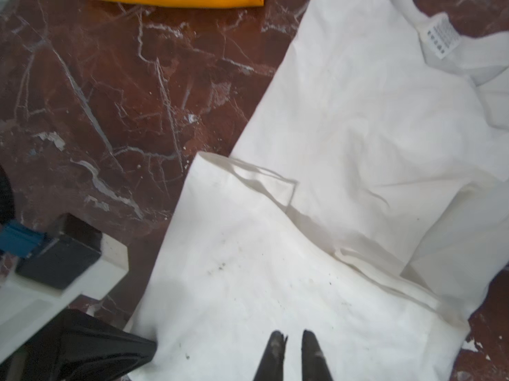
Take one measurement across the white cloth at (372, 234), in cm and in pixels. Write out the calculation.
Physical size: about 25.0 cm
Opposite edges: (240, 138), (474, 309)
Size in pixels = sqrt((474 - 240)^2 + (309 - 138)^2) = 290 px
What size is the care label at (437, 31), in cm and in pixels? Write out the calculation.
Physical size: about 3.5 cm
Opposite edges: (428, 21), (453, 48)
Size in pixels = sqrt((453 - 428)^2 + (48 - 21)^2) = 37 px
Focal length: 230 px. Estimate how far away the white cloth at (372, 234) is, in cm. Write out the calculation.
Distance = focal length * physical size / size in pixels = 230 * 25.0 / 290 = 19.8 cm
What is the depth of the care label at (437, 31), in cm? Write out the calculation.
Distance = focal length * physical size / size in pixels = 230 * 3.5 / 37 = 21.8 cm
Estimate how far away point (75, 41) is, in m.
0.308
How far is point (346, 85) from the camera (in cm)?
23.2
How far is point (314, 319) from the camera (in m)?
0.197
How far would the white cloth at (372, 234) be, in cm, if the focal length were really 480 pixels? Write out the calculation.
Distance = focal length * physical size / size in pixels = 480 * 25.0 / 290 = 41.4 cm
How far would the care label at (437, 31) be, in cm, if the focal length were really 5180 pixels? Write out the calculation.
Distance = focal length * physical size / size in pixels = 5180 * 3.5 / 37 = 490.0 cm
